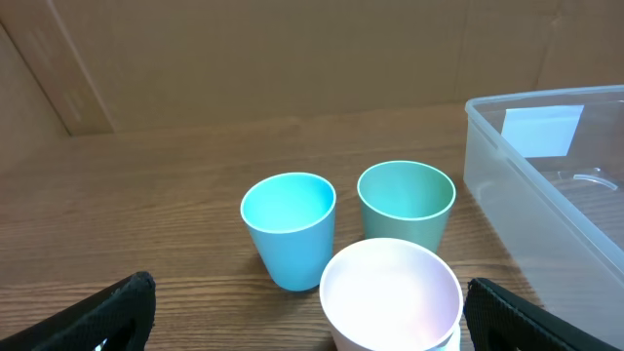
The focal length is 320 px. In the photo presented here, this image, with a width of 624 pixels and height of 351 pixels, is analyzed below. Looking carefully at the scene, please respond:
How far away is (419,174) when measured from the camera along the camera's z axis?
0.907 feet

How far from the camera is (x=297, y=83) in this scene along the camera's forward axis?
0.566 metres

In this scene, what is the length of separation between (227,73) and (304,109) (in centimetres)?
15.1

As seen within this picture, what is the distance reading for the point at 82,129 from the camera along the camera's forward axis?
631mm

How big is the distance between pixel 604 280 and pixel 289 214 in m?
0.224

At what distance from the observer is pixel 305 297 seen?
0.890 ft

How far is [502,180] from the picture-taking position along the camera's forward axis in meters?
0.292

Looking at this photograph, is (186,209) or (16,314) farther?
(186,209)

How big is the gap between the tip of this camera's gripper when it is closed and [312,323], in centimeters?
17.7

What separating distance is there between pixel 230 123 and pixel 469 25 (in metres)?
0.449

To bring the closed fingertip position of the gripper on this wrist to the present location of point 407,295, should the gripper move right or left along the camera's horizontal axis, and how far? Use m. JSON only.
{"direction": "right", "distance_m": 0.065}

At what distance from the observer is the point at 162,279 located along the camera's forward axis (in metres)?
0.304

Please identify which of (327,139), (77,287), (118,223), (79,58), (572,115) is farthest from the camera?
(79,58)

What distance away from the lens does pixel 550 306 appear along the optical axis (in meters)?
0.239

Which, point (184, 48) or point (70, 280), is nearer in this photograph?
point (70, 280)

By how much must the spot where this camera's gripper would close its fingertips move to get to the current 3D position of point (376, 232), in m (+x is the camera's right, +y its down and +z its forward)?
(0.051, 0.010, 0.152)

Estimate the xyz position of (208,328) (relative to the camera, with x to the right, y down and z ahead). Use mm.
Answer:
(-86, 124, 257)

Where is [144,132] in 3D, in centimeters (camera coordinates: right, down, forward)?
(-32.9, -8.7, 61.4)

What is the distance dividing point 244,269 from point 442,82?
18.59 inches

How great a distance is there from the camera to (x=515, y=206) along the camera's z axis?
27.4 cm

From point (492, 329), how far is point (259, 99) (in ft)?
1.815

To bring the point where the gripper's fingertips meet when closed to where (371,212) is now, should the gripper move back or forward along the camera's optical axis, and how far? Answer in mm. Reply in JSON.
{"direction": "forward", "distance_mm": 143}

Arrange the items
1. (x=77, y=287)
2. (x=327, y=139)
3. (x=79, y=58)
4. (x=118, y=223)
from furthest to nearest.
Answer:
1. (x=79, y=58)
2. (x=327, y=139)
3. (x=118, y=223)
4. (x=77, y=287)

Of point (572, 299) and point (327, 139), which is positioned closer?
point (572, 299)

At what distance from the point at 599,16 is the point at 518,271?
0.498 metres

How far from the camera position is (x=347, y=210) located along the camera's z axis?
0.362 meters

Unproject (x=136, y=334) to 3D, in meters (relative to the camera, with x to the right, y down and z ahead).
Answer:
(-0.048, 0.043, 0.086)
